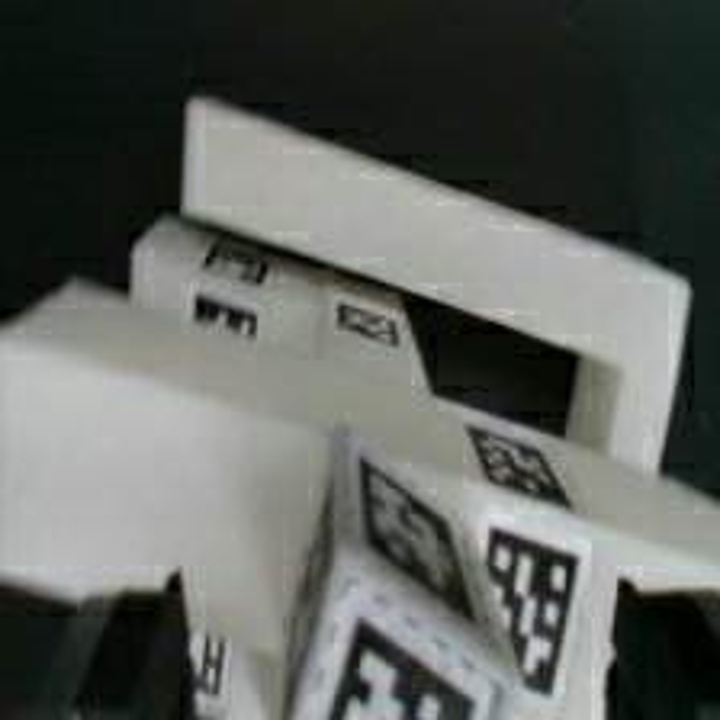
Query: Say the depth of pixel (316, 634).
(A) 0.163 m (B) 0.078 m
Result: B
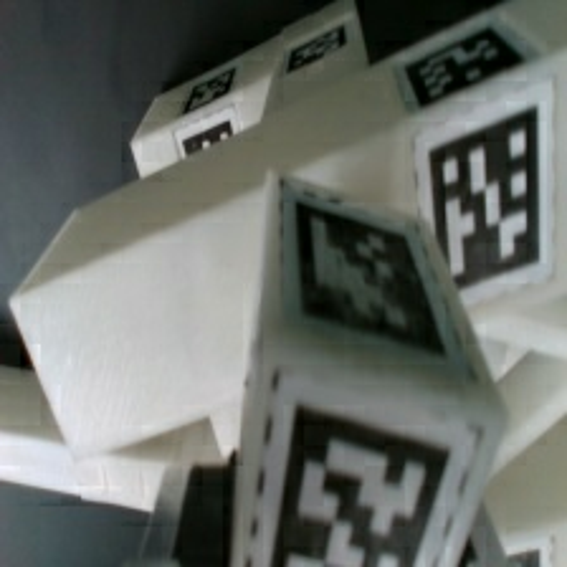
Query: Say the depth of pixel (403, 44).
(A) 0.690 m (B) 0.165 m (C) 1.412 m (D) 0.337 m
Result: B
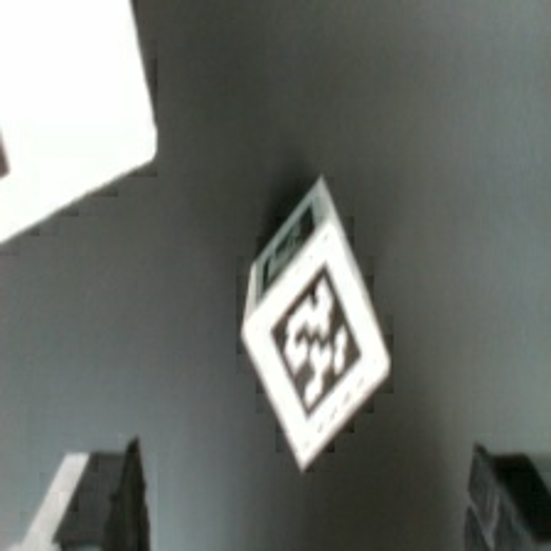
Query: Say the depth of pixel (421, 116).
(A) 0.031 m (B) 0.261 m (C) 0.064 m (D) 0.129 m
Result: D
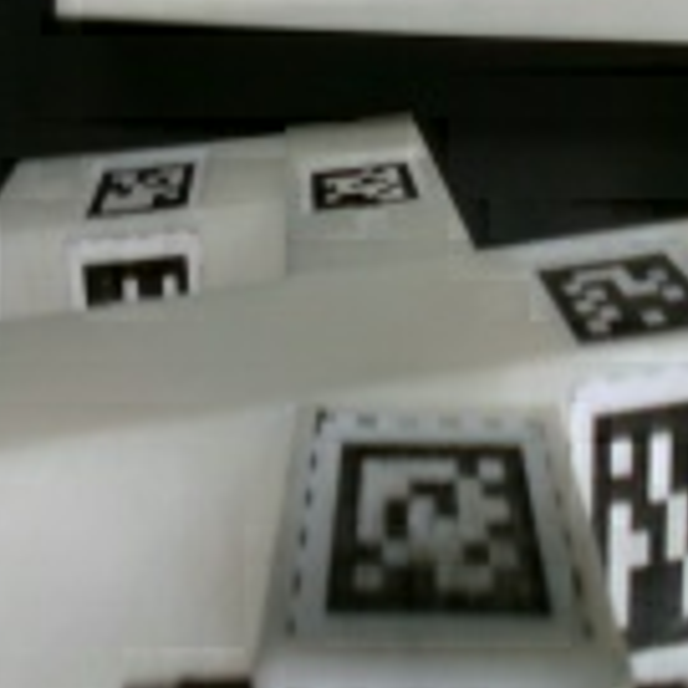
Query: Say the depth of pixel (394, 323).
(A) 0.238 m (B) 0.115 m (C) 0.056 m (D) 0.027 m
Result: B
